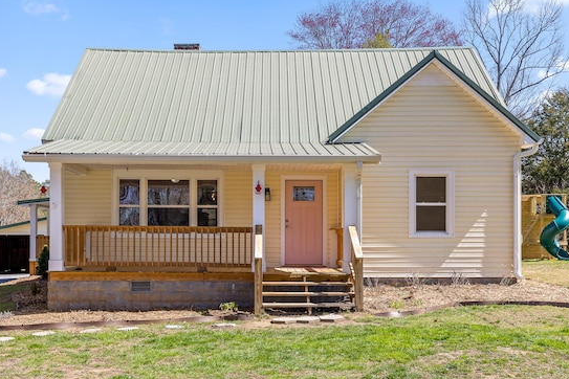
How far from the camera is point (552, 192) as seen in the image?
29740 millimetres

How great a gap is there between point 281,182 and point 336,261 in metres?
2.19

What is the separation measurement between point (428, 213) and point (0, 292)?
10.7 meters

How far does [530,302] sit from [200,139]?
24.6 feet

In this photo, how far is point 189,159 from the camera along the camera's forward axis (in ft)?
39.4

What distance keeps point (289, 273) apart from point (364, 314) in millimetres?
1908

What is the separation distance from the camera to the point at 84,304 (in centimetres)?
1214

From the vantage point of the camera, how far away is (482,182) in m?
14.0

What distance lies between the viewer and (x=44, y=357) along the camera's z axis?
27.0 feet

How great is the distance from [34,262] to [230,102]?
9443mm

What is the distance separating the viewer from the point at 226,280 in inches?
479

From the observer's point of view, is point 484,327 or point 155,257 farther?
point 155,257

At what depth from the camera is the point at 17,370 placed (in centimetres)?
759

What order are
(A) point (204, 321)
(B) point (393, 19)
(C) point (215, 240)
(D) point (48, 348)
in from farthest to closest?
(B) point (393, 19) → (C) point (215, 240) → (A) point (204, 321) → (D) point (48, 348)

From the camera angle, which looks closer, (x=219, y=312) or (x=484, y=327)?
(x=484, y=327)

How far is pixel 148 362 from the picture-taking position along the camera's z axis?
25.6ft

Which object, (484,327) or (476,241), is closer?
(484,327)

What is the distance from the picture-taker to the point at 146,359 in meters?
7.95

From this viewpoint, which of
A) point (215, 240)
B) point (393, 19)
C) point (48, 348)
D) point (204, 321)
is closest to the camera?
point (48, 348)

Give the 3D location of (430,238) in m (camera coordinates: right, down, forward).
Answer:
(3.17, 1.06, 13.94)

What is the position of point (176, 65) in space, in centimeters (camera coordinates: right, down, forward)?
(-286, -329, 1685)

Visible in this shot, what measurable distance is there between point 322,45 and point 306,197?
20.4m

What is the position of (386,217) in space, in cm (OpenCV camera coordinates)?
(221, 60, 1391)
